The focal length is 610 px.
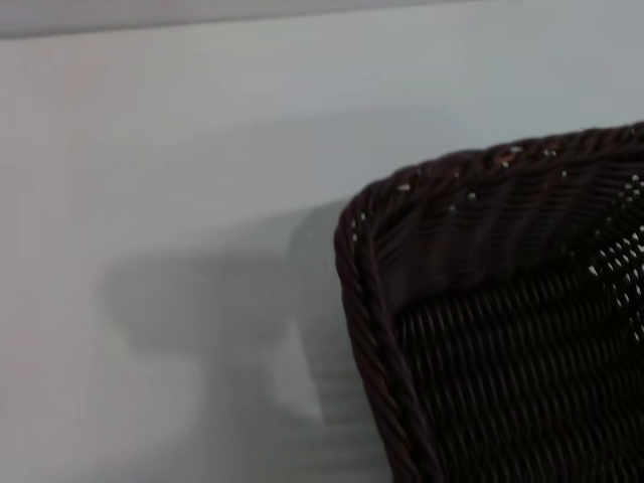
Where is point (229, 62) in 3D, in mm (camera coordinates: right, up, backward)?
(-61, 130, -442)

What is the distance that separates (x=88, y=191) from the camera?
1.260 ft

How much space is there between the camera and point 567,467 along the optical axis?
33.9cm

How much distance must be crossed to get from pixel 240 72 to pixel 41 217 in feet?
0.552

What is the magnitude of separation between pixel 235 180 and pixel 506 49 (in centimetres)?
24.3

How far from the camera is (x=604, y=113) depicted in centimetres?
46.4

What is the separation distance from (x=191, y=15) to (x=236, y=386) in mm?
272

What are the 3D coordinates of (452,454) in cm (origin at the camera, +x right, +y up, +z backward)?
(7.4, -11.4, -33.5)

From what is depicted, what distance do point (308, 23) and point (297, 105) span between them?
79 millimetres

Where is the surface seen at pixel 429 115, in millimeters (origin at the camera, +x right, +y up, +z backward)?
(82, 93, -443)

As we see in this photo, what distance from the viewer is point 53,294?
0.353 meters

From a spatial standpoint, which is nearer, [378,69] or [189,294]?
[189,294]

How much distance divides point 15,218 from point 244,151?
14.6cm

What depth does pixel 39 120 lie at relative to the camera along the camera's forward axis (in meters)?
0.402

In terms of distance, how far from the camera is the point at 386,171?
0.418 m

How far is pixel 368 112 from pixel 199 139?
4.76 inches

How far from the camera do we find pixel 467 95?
17.94 inches

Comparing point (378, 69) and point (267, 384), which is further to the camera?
point (378, 69)

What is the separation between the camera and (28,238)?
0.366m

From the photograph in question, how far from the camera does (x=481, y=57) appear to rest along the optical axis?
47.4 cm

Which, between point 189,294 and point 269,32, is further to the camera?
point 269,32
